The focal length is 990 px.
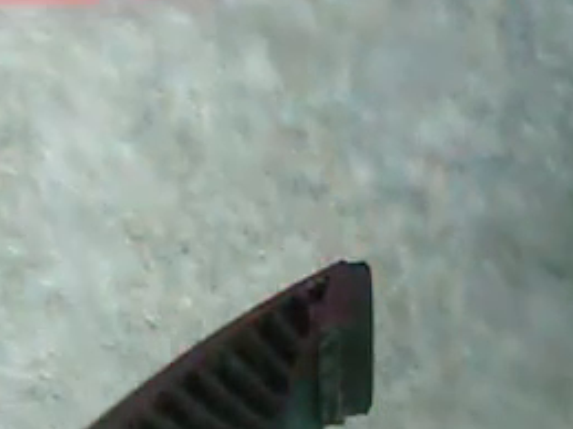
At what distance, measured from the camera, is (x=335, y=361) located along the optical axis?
0.119 meters

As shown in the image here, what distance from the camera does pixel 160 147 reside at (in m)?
0.218

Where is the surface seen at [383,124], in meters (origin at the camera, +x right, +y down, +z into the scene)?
(0.020, -0.019, 0.209)

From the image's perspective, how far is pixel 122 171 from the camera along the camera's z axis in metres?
0.222

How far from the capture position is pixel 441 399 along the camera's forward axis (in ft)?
0.783

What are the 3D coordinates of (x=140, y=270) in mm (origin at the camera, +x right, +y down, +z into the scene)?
(-32, 12, 233)

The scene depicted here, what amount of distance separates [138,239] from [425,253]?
0.209 ft

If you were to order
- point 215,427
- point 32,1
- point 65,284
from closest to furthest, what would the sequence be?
point 215,427 < point 32,1 < point 65,284

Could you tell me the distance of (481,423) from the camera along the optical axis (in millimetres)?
240

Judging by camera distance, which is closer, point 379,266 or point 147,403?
point 147,403

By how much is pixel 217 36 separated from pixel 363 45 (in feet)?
0.097

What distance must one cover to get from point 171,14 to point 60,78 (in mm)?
28

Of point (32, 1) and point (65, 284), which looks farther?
point (65, 284)

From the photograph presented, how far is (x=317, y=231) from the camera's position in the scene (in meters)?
0.222

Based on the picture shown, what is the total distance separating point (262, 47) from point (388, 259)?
56 millimetres

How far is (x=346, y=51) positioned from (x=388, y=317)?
6.4cm

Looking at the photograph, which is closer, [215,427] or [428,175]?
[215,427]

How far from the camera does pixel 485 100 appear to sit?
20.3 centimetres

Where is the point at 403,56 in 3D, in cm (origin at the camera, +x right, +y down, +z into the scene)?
(2.4, -3.2, 20.1)

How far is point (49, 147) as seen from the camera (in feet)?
0.728

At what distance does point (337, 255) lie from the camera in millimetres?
225

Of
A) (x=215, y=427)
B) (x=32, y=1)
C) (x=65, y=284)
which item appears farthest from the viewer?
(x=65, y=284)

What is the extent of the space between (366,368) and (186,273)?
112mm
